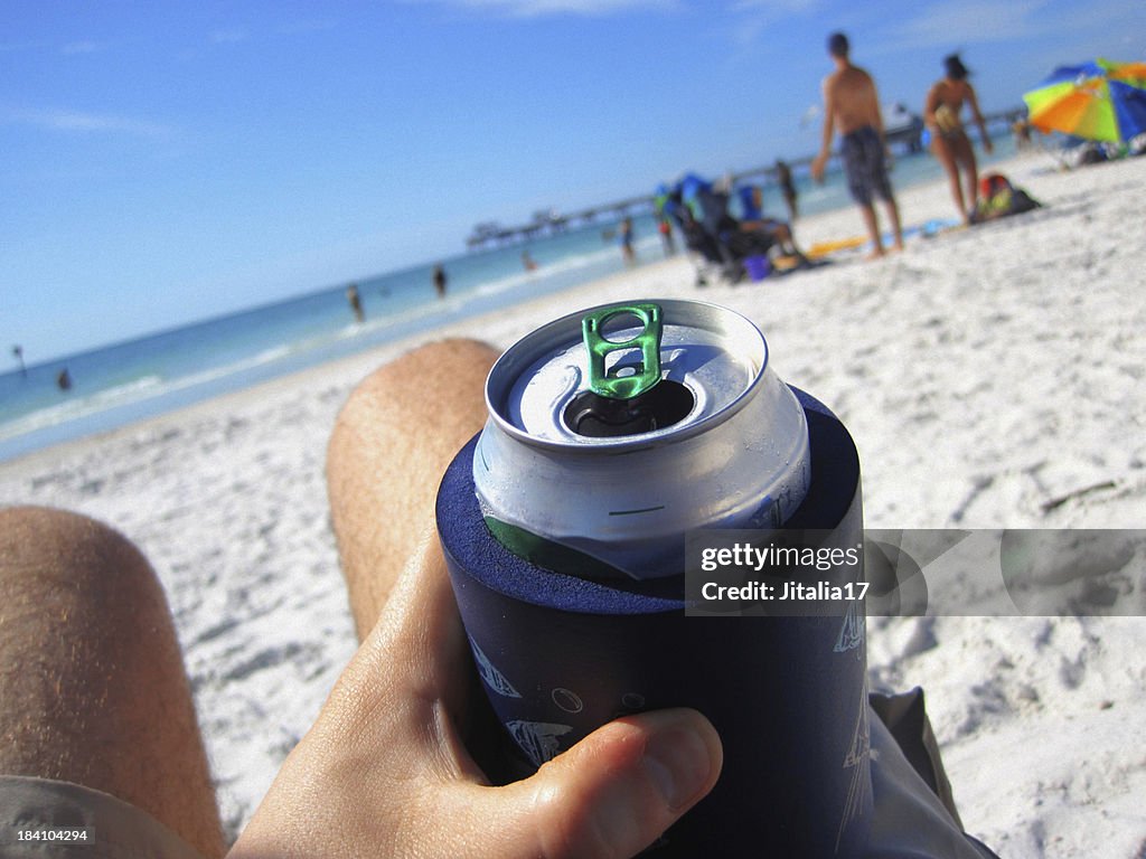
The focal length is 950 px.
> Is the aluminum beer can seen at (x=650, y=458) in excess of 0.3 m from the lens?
nope
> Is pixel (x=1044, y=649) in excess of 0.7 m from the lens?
nope
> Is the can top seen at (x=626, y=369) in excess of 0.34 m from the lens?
nope
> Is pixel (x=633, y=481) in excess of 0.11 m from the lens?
yep
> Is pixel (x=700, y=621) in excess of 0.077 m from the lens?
yep
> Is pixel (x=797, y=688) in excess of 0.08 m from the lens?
yep
